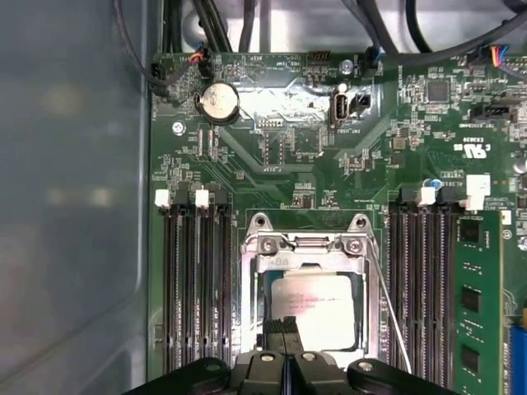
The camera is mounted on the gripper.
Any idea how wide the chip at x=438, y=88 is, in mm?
12 millimeters
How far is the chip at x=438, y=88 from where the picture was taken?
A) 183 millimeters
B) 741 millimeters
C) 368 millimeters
A)
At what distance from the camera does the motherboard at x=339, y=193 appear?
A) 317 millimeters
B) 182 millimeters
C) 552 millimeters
B)
